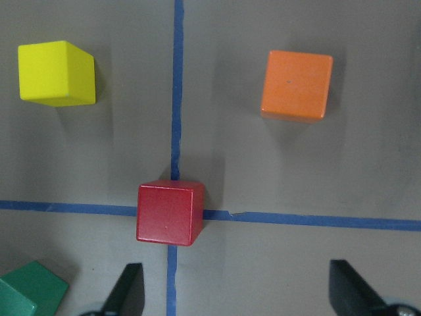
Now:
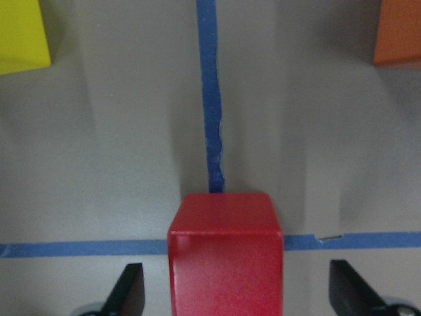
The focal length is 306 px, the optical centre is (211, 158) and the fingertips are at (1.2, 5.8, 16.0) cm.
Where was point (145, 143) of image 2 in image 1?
[138, 150]
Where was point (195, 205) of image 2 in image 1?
[159, 182]
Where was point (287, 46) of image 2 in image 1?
[217, 103]
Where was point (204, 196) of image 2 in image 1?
[166, 180]
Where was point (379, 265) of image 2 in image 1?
[266, 233]
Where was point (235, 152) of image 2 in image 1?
[186, 158]
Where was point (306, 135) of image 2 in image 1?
[225, 151]
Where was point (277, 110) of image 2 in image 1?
[210, 137]
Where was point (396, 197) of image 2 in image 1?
[275, 192]
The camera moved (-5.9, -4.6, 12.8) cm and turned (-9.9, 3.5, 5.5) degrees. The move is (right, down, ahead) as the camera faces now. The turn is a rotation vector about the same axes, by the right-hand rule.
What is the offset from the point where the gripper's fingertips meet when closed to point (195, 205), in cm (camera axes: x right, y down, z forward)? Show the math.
Same point in image 1: (159, 182)
Lens distortion: small
Without the rotation = (159, 182) rotated by (9.9, -3.5, -5.5) degrees = (140, 135)
Shift in y = 135 − 205 = -70 px
Pixels from centre = 135 − 158 = -23 px
Depth = (focal length × move down − pixels from centre × move ahead) ÷ shift = (306 × (-4.6) − (-23) × 12.8) ÷ (-70) = (-1407.6 − (-294.4)) ÷ (-70) = -1113.2 ÷ (-70) = 15.9 cm
Right of the camera = (x − centre x) × depth ÷ focal length = (195 − 211) × 15.9 ÷ 306 = -0.8 cm
Down from the camera = (y − centre y) × depth ÷ focal length = (205 − 158) × 15.9 ÷ 306 = 2.4 cm
Offset = (right, down, depth) − fingertips = (-0.8, 2.4, 15.9) − (1.2, 5.8, 16.0) = (-2.0, -3.4, -0.1) cm
Is that point where the fingertips would close? no
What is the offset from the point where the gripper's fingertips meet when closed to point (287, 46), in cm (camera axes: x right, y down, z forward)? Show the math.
Same point in image 1: (217, 103)
Lens distortion: small
Without the rotation = (217, 103) rotated by (9.9, -3.5, -5.5) degrees = (190, 47)
Shift in x = 190 − 287 = -97 px
Pixels from centre = 190 − 211 = -21 px
Depth = (focal length × move right − pixels from centre × move ahead) ÷ shift = (306 × (-5.9) − (-21) × 12.8) ÷ (-97) = (-1805.4 − (-268.8)) ÷ (-97) = -1536.6 ÷ (-97) = 15.8 cm
Right of the camera = (x − centre x) × depth ÷ focal length = (287 − 211) × 15.8 ÷ 306 = 3.9 cm
Down from the camera = (y − centre y) × depth ÷ focal length = (46 − 158) × 15.8 ÷ 306 = -5.8 cm
Offset = (right, down, depth) − fingertips = (3.9, -5.8, 15.8) − (1.2, 5.8, 16.0) = (2.7, -11.6, -0.2) cm
Is that point where the fingertips would close? no
